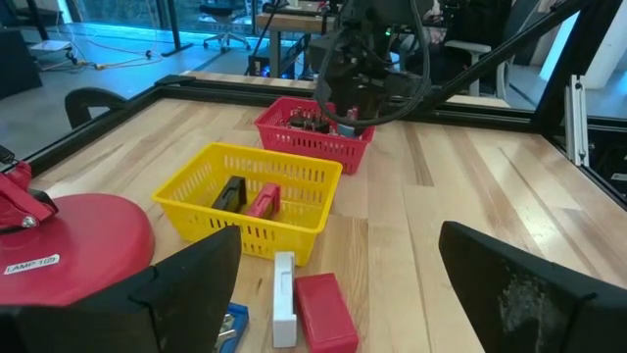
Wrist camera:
Input: What lateral direction should the gripper take to retreat from the white block at [284, 317]?
Output: right
Input: Hey, is the red block at [331, 336] more than 2.8 inches away from the gripper's fingertips if you measure in a straight line? (yes/no)
Output: Yes.
